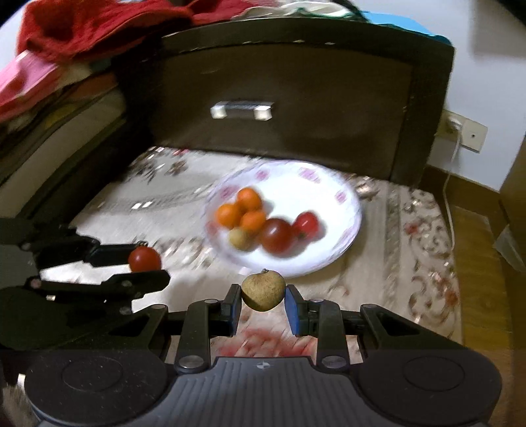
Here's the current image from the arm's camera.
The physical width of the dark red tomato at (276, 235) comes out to 0.03 m.
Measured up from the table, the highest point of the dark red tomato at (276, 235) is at 0.04 m.
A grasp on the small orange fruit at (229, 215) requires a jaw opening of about 0.03 m.
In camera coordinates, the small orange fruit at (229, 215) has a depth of 0.27 m.
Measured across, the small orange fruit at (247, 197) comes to 0.02 m.
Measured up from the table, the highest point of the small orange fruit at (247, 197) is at 0.04 m.
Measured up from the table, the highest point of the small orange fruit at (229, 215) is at 0.03 m.
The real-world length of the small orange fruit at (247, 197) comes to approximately 0.03 m.
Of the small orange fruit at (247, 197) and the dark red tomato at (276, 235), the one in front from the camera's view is the dark red tomato.
